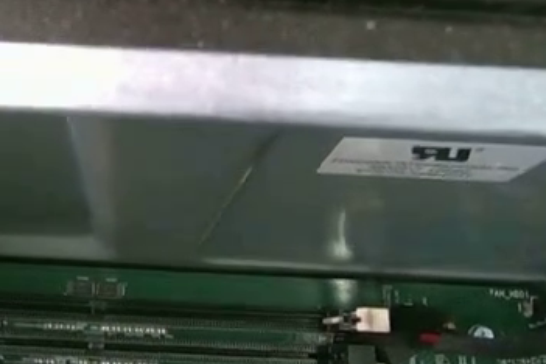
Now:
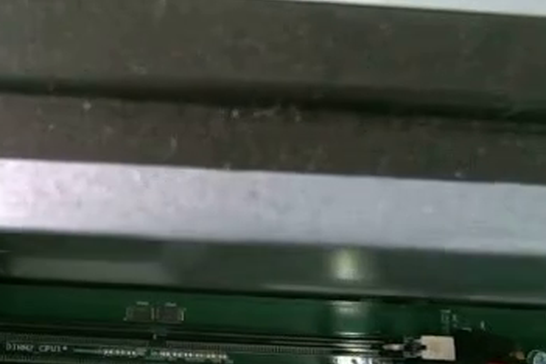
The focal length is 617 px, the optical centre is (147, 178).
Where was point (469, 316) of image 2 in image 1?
[411, 292]
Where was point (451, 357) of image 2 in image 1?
[386, 328]
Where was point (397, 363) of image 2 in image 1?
[336, 337]
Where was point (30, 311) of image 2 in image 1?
out of view
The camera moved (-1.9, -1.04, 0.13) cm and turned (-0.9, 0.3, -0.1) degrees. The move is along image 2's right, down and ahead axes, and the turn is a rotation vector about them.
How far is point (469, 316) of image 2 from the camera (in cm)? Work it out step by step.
Same point in image 1: (411, 292)
Lens distortion: small
Corrected for the turn = (411, 292) rotated by (0.9, -0.3, 0.1) degrees = (406, 282)
Parallax in x = 406 - 469 = -63 px
Pixels from centre = 406 - 147 = 259 px
Depth = (focal length * move right - pixels from centre * move ahead) / parallax = (617 * (-1.9) - 259 * 0.13) / (-63) = (-1172.3 - 33.67) / (-63) = -1205.97 / (-63) = 19.1 cm
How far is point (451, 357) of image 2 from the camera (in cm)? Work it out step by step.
Same point in image 1: (386, 328)
Lens distortion: small
Corrected for the turn = (386, 328) rotated by (0.9, -0.3, 0.1) degrees = (381, 318)
Parallax in x = 381 - 451 = -70 px
Pixels from centre = 381 - 147 = 234 px
Depth = (focal length * move right - pixels from centre * move ahead) / parallax = (617 * (-1.9) - 234 * 0.13) / (-70) = (-1172.3 - 30.42) / (-70) = -1202.72 / (-70) = 17.2 cm
